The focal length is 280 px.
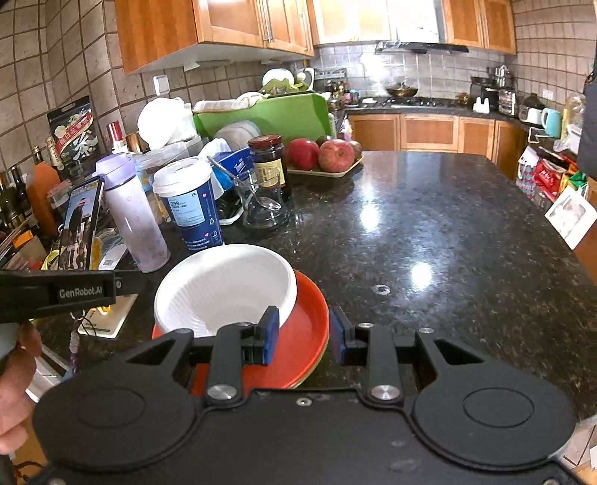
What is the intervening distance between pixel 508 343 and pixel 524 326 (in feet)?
0.122

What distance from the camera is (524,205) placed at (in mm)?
432

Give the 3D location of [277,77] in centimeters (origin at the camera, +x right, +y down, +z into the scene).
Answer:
(-21.8, -121.4, 173.3)

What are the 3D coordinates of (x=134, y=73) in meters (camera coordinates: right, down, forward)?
(-0.637, -0.637, 0.732)

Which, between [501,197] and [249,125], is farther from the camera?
[249,125]

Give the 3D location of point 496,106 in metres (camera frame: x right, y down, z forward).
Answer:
(1.914, -1.418, 2.088)

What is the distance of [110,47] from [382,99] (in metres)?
2.605

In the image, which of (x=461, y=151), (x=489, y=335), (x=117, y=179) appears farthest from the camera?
(x=461, y=151)

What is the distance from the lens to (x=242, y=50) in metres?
1.024

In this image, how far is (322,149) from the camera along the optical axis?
59.0 cm

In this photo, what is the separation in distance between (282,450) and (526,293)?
0.366 metres

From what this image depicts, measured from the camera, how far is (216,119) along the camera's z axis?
2.412 feet

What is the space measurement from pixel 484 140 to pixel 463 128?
266 mm

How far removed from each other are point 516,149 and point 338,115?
187.7 cm

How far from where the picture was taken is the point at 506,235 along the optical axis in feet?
1.212

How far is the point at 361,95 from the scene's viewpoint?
2.722 metres

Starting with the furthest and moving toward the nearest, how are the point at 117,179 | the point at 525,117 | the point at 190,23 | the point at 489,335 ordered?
1. the point at 525,117
2. the point at 190,23
3. the point at 117,179
4. the point at 489,335

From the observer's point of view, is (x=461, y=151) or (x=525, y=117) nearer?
(x=525, y=117)

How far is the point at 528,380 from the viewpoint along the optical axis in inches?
1.89

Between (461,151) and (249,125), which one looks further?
(461,151)

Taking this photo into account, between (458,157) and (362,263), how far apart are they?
20.50 inches

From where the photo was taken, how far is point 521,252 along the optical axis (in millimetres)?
331

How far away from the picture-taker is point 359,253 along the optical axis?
389mm
